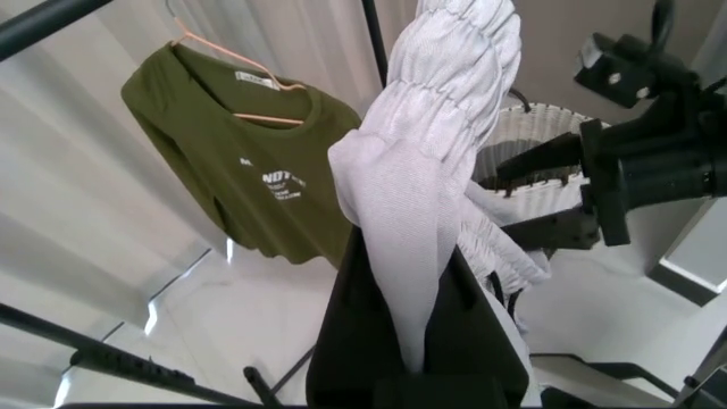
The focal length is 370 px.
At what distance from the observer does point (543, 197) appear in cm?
90.1

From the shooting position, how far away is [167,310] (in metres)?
1.502

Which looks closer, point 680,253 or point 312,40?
point 680,253

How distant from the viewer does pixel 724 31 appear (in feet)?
3.285

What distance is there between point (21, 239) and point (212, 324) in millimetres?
658

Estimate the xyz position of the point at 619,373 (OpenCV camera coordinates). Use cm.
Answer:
(57.5, 37.0, 81.1)

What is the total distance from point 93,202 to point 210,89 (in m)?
0.945

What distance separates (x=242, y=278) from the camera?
1.507m

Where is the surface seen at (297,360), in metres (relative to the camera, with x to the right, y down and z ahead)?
(-0.219, 0.525, 1.254)

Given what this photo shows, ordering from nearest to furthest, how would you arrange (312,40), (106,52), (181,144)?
(181,144) < (106,52) < (312,40)

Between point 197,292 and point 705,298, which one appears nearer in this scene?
point 705,298

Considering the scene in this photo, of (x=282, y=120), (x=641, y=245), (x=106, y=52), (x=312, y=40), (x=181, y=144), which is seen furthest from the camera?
(x=312, y=40)

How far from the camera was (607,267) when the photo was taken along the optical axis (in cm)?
118.2

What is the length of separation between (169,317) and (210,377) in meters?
0.344

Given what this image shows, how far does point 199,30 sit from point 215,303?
39.17 inches

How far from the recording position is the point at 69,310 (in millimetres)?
1298

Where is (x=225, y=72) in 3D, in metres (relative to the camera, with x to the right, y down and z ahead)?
(-0.184, -0.183, 0.496)

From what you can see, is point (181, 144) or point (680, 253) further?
point (680, 253)

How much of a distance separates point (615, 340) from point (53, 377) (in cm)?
194.8

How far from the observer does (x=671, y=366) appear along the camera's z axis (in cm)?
98.9

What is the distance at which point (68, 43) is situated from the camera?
935 mm

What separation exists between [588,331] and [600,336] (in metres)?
0.031

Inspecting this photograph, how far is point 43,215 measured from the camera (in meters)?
1.107
